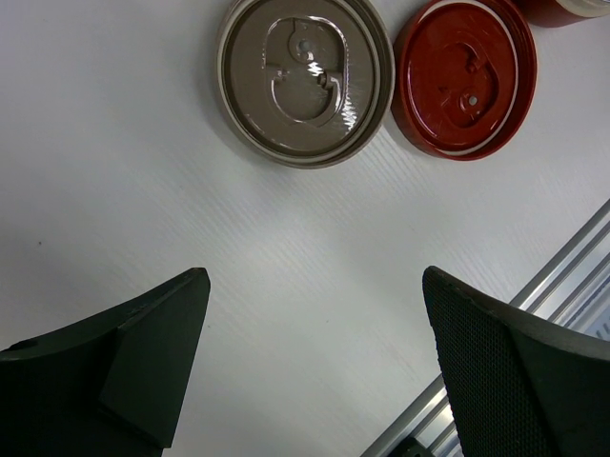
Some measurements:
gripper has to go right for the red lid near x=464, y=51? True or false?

True

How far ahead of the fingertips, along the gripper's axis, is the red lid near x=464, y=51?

To be level with the red lid near x=464, y=51, the gripper must still advance 19.1 centimeters.

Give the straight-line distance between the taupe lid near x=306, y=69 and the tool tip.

The gap from the gripper tips to the taupe lid near x=306, y=69 is around 14.9 centimeters.

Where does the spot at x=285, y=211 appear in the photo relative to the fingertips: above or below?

The spot at x=285, y=211 appears above the fingertips in the photo.

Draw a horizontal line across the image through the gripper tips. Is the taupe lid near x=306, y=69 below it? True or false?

False.

